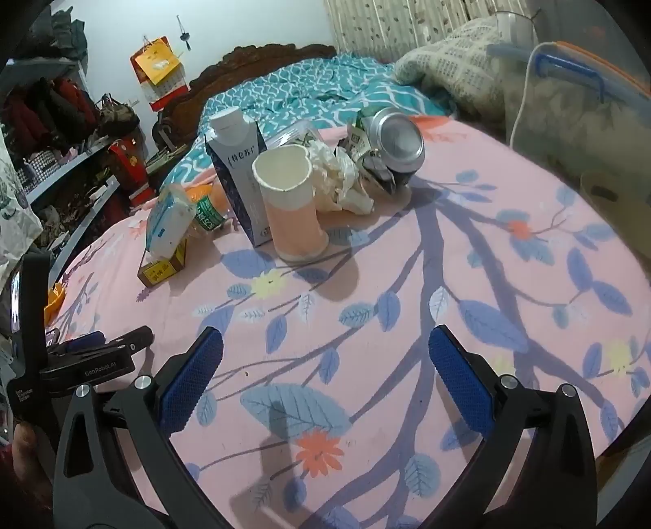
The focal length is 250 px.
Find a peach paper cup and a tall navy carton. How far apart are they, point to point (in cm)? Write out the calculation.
Peach paper cup: at (295, 212), depth ~ 17.9 cm
Tall navy carton: at (240, 175), depth ~ 20.0 cm
Difference in the image plane ~ 6.5 cm
Depth difference = 20.0 - 17.9 = 2.1 cm
Distance = sqrt(difference in the image plane**2 + depth difference**2) = sqrt(6.5**2 + 2.1**2) = 6.8 cm
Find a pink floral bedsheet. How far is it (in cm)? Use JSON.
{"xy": [407, 285], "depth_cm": 17.3}
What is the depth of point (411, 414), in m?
0.112
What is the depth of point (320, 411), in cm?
12.6
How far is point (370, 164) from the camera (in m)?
0.211
